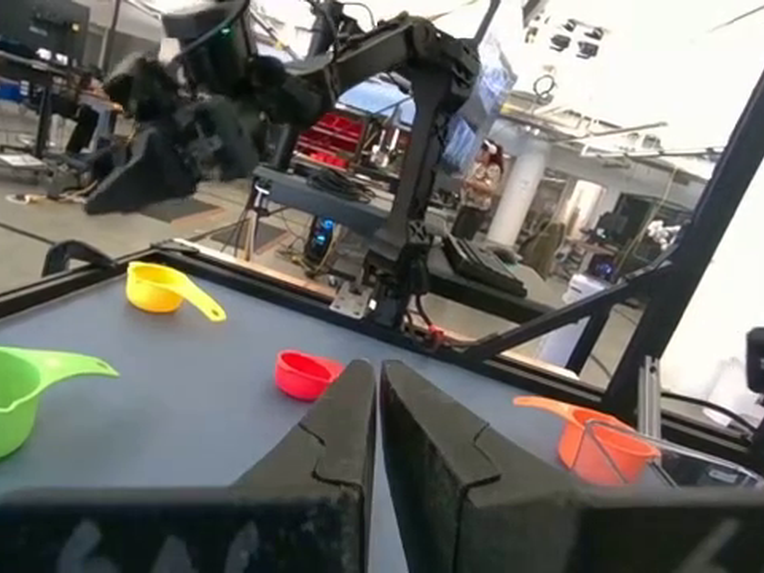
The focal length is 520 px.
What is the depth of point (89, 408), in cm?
40.8
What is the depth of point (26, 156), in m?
4.512
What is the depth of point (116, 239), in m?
3.746
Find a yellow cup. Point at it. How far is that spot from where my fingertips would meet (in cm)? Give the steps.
Where the fingertips would meet: pixel (378, 382), depth ~ 11.0 cm
Yellow cup: pixel (161, 287), depth ~ 60.6 cm
Forward = object depth - fingertip depth = 60.6 - 11.0 = 49.6 cm
Right of the fingertips ~ -20.9 cm
Down from the fingertips ~ -2.4 cm
Straight-line distance = sqrt(forward**2 + right**2 + down**2) = sqrt(49.6**2 + (-20.9)**2 + (-2.4)**2) = 53.9 cm
